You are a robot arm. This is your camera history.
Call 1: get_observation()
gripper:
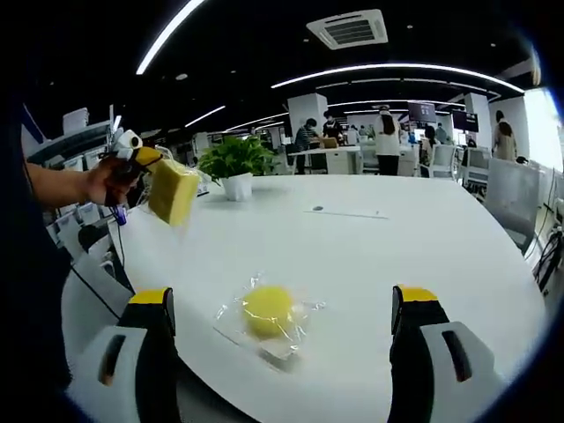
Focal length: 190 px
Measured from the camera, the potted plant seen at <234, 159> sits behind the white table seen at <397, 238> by forty-one centimetres.
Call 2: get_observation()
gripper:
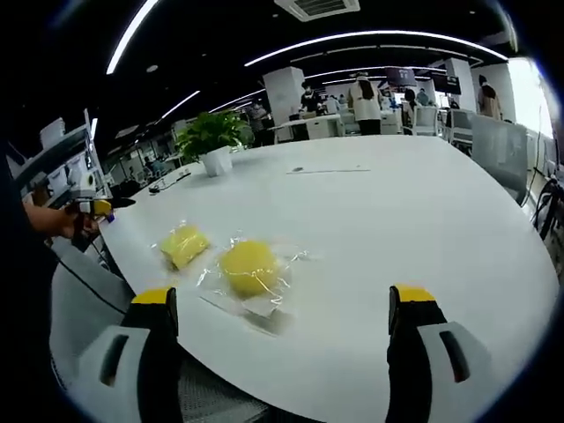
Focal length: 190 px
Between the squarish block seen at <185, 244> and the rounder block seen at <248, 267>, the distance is seventeen centimetres.
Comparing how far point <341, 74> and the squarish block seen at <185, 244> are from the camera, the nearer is the squarish block seen at <185, 244>.
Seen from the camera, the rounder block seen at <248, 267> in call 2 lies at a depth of twenty-three centimetres.
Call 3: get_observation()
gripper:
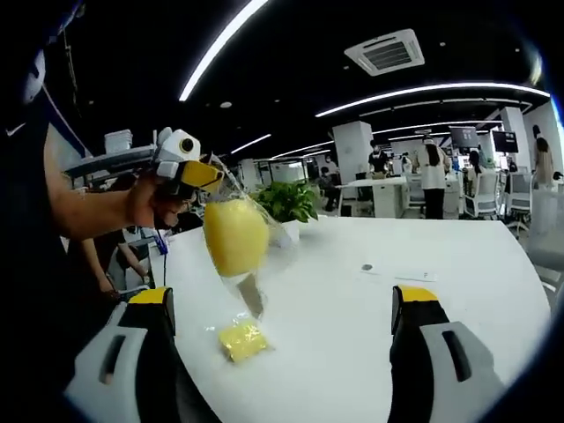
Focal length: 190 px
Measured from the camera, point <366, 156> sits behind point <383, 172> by one hundred forty-five centimetres.
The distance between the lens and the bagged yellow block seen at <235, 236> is fifteen centimetres.
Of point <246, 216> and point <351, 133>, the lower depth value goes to point <246, 216>.
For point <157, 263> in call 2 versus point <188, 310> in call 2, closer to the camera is point <188, 310> in call 2.
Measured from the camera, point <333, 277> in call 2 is twenty-three centimetres away.
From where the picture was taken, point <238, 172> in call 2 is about eighty-one centimetres away.
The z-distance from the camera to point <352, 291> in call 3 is forty-six centimetres.
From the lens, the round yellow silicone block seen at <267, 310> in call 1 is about twenty-three centimetres away.
